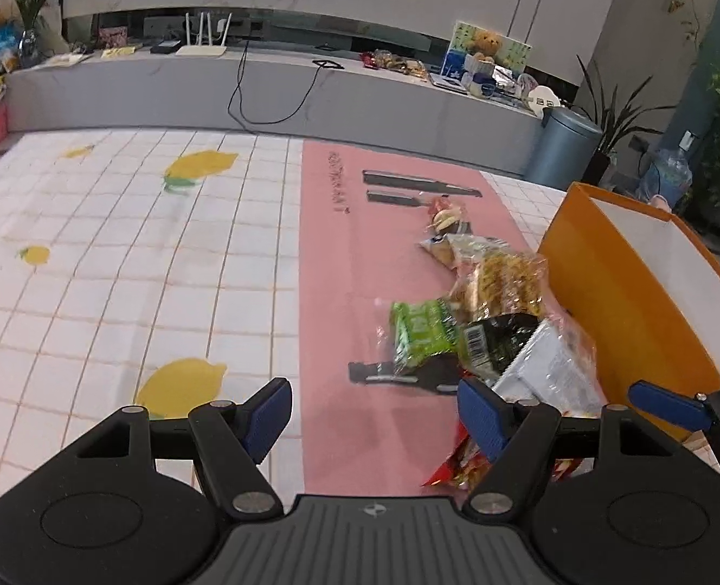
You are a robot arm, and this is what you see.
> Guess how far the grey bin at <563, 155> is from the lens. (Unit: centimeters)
roughly 139.3 cm
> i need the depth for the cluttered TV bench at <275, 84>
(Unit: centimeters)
roughly 133.7 cm
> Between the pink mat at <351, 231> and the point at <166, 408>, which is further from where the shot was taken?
the pink mat at <351, 231>
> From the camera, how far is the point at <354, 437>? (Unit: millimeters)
roughly 288 mm
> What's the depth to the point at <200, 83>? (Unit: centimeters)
roughly 130.2 cm
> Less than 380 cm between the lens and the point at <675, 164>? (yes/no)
yes
